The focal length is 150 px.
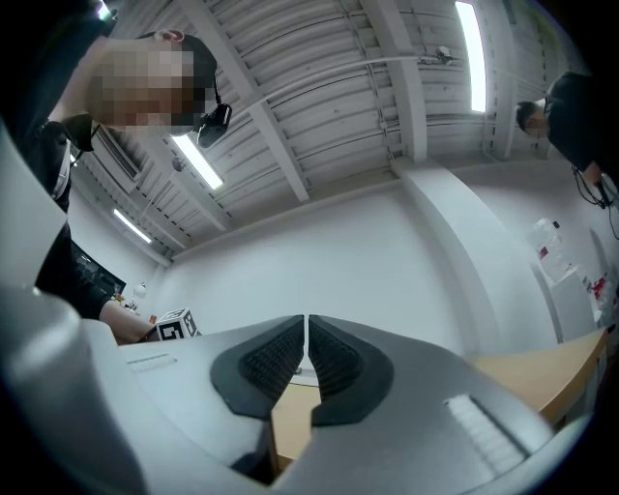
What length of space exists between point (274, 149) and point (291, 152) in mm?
287

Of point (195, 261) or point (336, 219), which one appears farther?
point (195, 261)

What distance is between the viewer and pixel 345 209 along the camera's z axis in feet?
5.814

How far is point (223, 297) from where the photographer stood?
1725 millimetres

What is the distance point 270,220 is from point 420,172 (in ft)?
6.909

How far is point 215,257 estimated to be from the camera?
2.375 meters

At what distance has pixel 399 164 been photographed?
5.043 ft

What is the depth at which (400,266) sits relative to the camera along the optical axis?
111.8 centimetres

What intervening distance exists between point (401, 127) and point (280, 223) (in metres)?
2.107

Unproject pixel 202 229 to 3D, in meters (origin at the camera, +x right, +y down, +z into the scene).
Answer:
(-2.440, -0.360, 2.870)

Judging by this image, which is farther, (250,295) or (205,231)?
(205,231)

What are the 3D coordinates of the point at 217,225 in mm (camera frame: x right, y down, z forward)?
(-1716, -364, 2418)

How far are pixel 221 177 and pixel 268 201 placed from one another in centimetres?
96.0

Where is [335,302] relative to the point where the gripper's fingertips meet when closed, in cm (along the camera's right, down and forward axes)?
(21.8, 42.9, 107.7)

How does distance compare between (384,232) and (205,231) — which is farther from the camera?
(205,231)

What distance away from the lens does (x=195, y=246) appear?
278.0 cm

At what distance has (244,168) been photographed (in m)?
1.900

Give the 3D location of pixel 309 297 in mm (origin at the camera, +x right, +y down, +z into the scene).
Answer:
(-2, 477, 1297)

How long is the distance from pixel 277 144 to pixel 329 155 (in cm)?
71.4

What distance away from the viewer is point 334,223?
170.5 cm

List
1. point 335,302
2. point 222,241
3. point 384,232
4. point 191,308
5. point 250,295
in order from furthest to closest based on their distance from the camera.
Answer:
point 222,241
point 191,308
point 250,295
point 384,232
point 335,302

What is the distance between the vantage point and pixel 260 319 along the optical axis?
1.355m

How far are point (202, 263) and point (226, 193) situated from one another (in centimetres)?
142.4

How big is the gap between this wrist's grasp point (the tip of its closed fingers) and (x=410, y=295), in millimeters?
1196

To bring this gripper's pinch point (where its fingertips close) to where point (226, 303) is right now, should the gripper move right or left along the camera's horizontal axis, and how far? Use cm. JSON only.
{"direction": "left", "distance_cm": 105.6}

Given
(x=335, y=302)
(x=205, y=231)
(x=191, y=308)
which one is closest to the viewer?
(x=335, y=302)

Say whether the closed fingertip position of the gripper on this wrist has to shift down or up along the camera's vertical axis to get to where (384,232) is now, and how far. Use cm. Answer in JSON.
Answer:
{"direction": "up", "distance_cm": 18.3}
